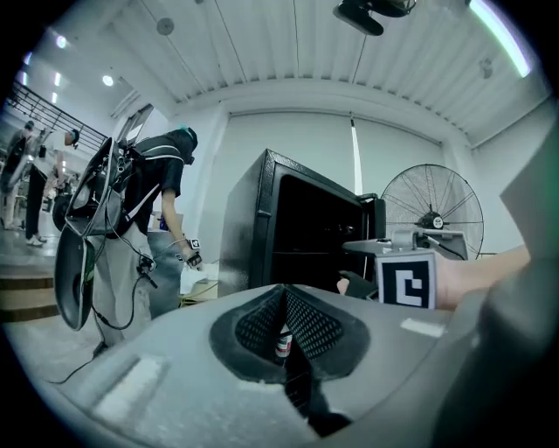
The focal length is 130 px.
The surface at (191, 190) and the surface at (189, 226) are 0.43m apart.
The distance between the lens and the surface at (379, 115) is 1.36m.
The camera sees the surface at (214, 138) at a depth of 1.52m.
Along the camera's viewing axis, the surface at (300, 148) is 1.50m out.
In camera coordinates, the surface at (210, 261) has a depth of 1.46m.
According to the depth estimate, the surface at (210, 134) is 1.44m from the camera.
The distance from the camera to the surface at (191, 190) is 1.37m.
